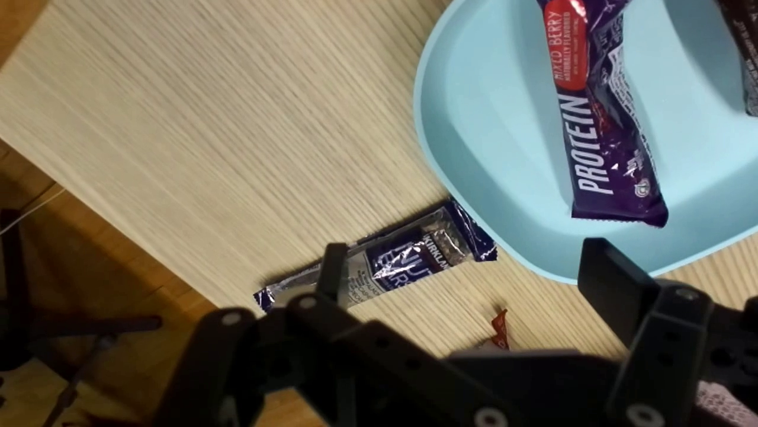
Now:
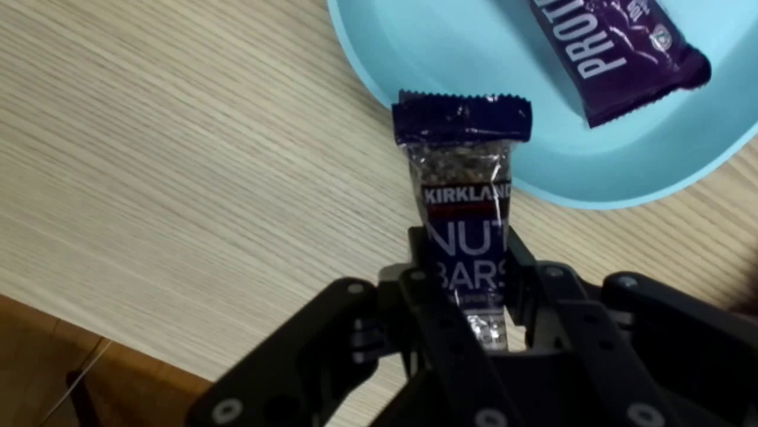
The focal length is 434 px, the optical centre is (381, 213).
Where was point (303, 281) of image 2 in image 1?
[305, 240]
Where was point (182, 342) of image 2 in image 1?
[183, 253]
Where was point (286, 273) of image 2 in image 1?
[294, 229]
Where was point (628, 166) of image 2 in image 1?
hidden
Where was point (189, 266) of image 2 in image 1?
[214, 198]
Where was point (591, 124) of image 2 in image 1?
[573, 215]
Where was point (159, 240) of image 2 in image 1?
[196, 170]
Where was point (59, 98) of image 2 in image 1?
[153, 28]
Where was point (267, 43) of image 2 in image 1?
[352, 53]
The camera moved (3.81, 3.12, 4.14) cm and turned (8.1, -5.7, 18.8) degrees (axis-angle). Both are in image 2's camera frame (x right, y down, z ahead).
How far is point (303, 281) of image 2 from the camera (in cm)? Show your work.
Match in image 1: (305, 240)
Lens distortion: small
With the camera's turn undone = (305, 240) rotated by (-8.1, 5.7, -18.8) degrees = (370, 317)
Parallax in x = 370 − 303 = 67 px
Pixels from centre = 370 − 381 = -11 px
Depth = (focal length × move right − pixels from centre × move ahead) ÷ parallax = (434 × 3.81 − (-11) × 4.14) ÷ 67 = (1653.54 − (-45.54)) ÷ 67 = 1699.08 ÷ 67 = 25.4 cm
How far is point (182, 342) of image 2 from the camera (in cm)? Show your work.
Match in image 1: (183, 253)
Lens distortion: small
With the camera's turn undone = (183, 253) rotated by (-8.1, 5.7, -18.8) degrees = (260, 368)
Parallax in x = 260 − 182 = 78 px
Pixels from centre = 260 − 381 = -121 px
Depth = (focal length × move right − pixels from centre × move ahead) ÷ parallax = (434 × 3.81 − (-121) × 4.14) ÷ 78 = (1653.54 − (-500.94)) ÷ 78 = 2154.48 ÷ 78 = 27.6 cm
